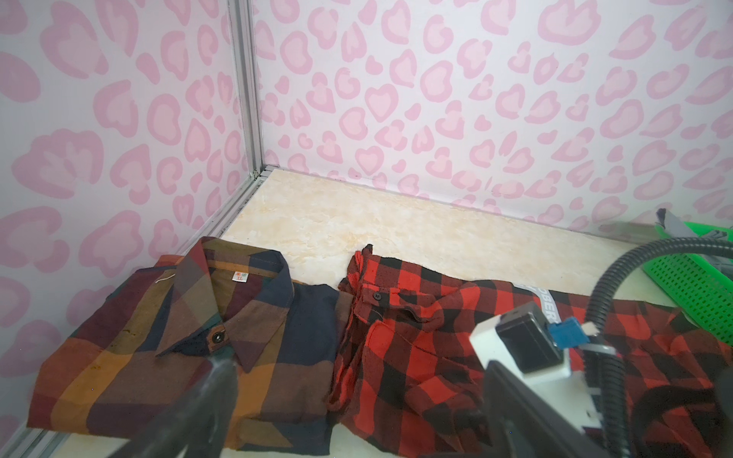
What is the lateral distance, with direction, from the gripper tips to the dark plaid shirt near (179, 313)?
Left 20.6 centimetres
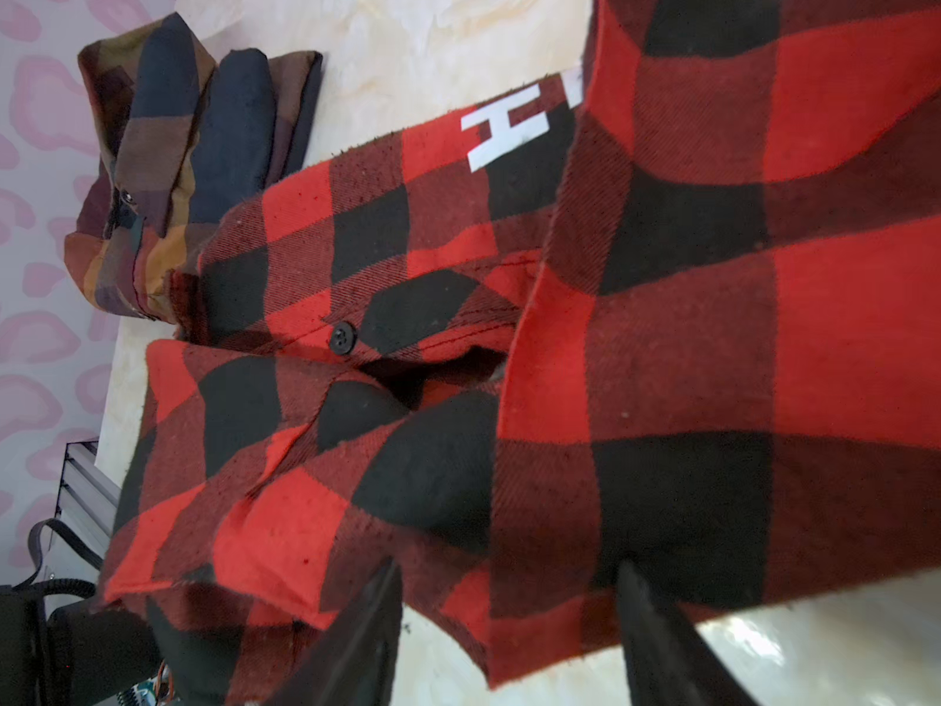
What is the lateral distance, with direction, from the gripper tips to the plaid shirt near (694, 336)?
Right 4.5 centimetres
